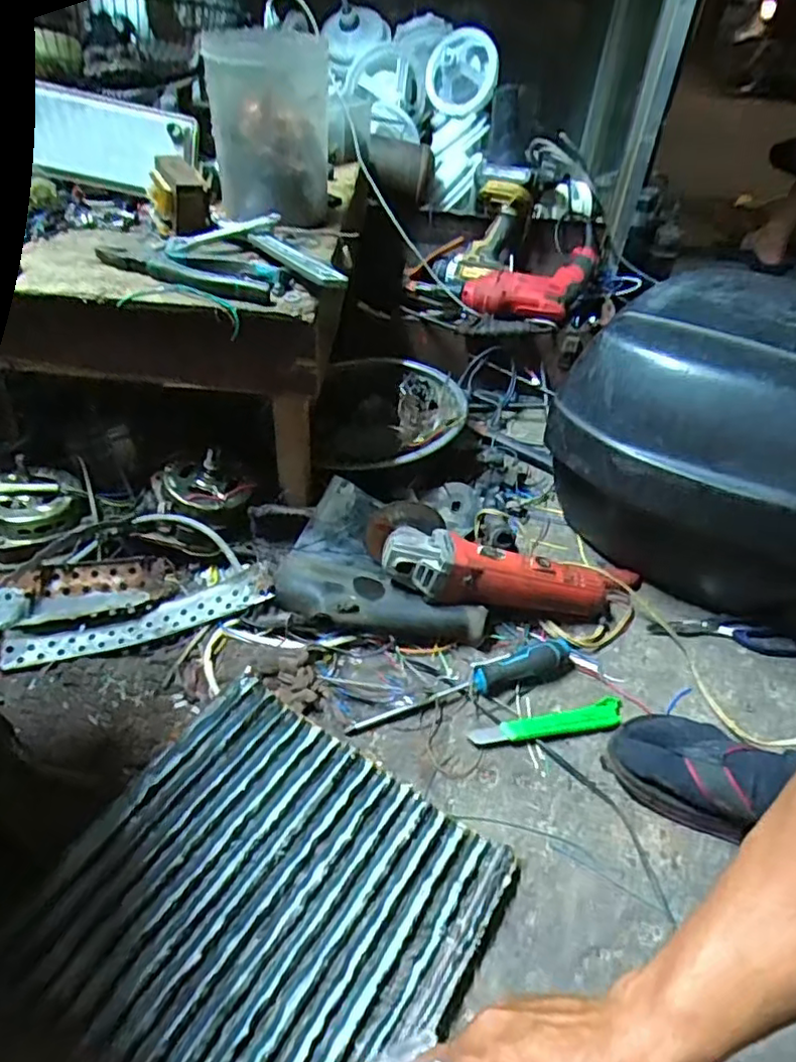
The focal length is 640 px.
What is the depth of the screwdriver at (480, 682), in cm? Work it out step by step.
Edge pixels: (346, 729), (572, 667)
Actual span parallel to the image plane ≈ 24.5 cm
Span in the image = √((572 − 346)² + (729 − 667)²) = 234 px
Distance from the camera = focal length × actual span ÷ span in the image = 640 × 24.5 ÷ 234 = 67.0 cm
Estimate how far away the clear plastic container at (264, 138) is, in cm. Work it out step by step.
Edge pixels: (284, 28), (284, 224)
Actual span parallel to the image plane ≈ 22.7 cm
Span in the image = 224 − 28 = 196 px
Distance from the camera = focal length × actual span ÷ span in the image = 640 × 22.7 ÷ 196 = 74.1 cm
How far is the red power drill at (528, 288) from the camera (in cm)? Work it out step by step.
Edge pixels: (460, 299), (597, 263)
Actual span parallel to the image plane ≈ 24.1 cm
Span in the image = √((597 − 460)² + (299 − 263)²) = 142 px
Distance from the camera = focal length × actual span ÷ span in the image = 640 × 24.1 ÷ 142 = 108.6 cm
